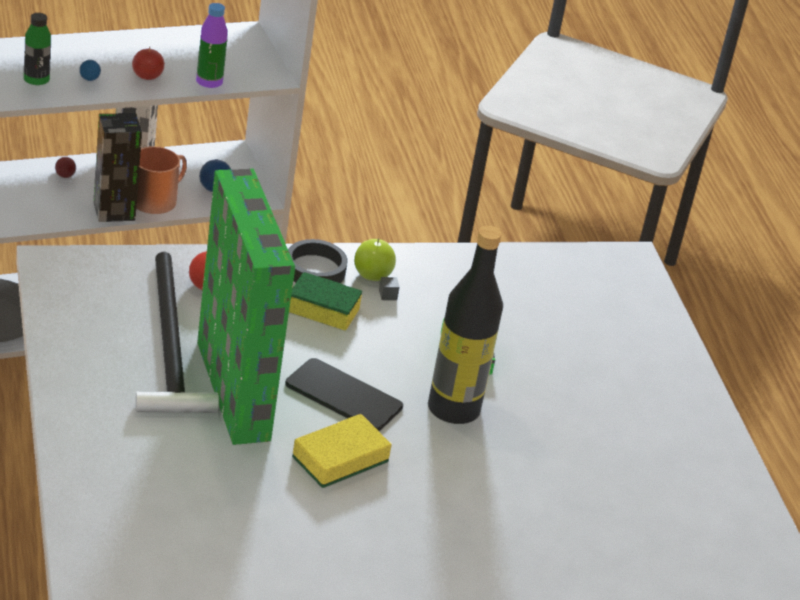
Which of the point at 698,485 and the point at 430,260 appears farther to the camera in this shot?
the point at 430,260

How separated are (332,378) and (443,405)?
164 mm

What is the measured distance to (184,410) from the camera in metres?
2.725

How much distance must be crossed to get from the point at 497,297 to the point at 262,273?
348mm

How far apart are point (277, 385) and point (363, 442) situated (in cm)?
14.2

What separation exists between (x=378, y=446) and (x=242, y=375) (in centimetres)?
21.1

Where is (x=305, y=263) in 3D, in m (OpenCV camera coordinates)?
(-0.143, -0.055, 3.049)

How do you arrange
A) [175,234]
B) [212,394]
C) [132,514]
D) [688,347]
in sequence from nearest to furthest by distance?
[132,514]
[212,394]
[688,347]
[175,234]

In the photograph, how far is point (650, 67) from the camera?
14.265ft

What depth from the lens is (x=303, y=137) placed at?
15.700 ft

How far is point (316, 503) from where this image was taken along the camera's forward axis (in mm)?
2629

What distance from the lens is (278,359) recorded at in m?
2.626

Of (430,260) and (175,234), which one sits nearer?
(430,260)

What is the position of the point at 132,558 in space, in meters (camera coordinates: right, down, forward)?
(-0.333, 0.321, 2.502)

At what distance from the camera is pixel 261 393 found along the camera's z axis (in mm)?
2654

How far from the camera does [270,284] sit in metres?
2.545

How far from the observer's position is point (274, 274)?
2536 millimetres

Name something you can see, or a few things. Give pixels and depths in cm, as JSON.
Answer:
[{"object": "bottle", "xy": [468, 337], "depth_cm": 270.7}]
